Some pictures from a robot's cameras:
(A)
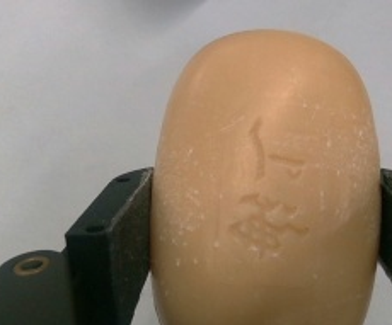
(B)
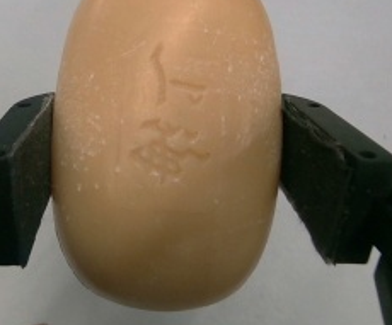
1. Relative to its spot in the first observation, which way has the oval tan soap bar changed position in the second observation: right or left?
left
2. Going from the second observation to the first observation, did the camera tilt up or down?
up
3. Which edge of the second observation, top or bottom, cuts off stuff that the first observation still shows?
top
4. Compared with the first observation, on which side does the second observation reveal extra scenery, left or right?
right
